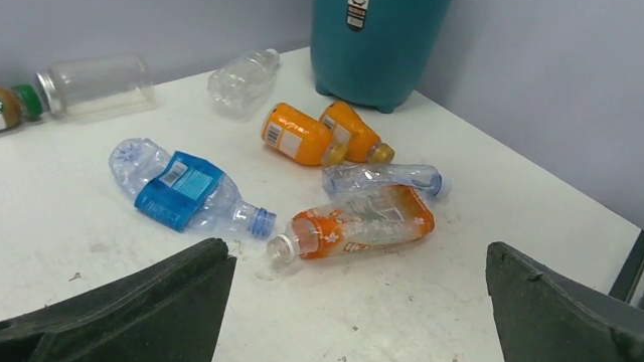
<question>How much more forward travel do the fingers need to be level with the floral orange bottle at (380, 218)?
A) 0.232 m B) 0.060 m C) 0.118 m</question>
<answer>A</answer>
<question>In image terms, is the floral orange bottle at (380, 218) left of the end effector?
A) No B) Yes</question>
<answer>A</answer>
